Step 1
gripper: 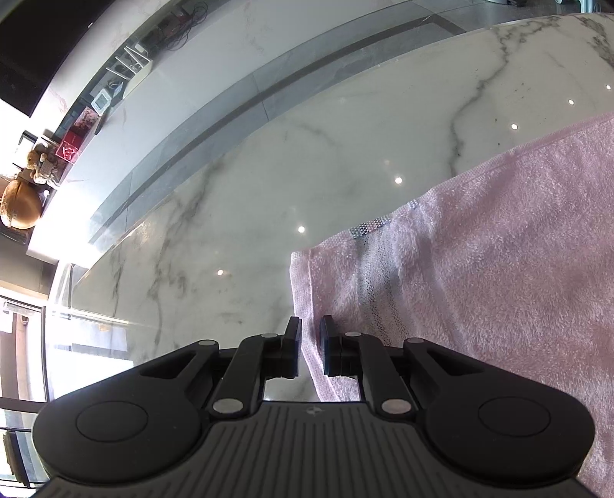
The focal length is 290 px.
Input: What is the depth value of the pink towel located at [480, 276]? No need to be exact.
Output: 14 cm.
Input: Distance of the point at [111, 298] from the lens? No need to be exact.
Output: 30 cm.
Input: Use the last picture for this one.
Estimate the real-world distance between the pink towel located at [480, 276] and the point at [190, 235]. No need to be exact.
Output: 24 cm.
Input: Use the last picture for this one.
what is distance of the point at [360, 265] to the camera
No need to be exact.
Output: 17 cm.
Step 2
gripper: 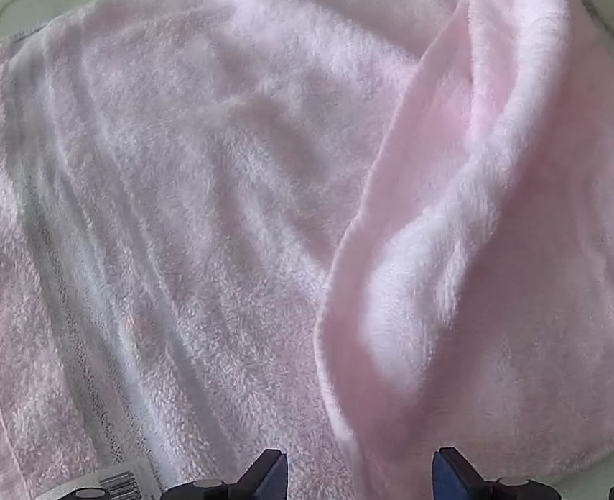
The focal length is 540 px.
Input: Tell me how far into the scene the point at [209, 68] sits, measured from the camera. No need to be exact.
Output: 27 cm.
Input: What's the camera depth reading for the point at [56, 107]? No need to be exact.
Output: 26 cm.
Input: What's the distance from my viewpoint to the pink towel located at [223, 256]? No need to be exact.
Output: 22 cm.
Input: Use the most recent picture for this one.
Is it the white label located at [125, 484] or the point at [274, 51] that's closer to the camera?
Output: The white label located at [125, 484].
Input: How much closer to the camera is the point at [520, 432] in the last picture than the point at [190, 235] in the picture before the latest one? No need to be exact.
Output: 7 cm.
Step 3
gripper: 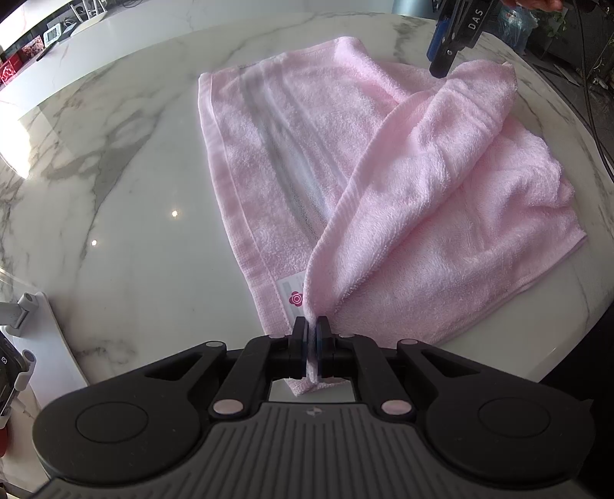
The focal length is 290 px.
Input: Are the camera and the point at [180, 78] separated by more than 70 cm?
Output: No.
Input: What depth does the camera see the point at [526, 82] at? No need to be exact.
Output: 34 cm.
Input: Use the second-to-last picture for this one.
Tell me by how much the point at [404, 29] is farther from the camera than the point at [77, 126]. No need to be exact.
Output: 5 cm.
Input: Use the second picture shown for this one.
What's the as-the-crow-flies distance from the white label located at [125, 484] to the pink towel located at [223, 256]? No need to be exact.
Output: 10 cm.
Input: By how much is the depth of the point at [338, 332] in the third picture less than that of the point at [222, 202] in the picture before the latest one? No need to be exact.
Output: 7 cm.
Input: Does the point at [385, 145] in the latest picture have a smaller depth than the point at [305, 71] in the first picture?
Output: Yes.
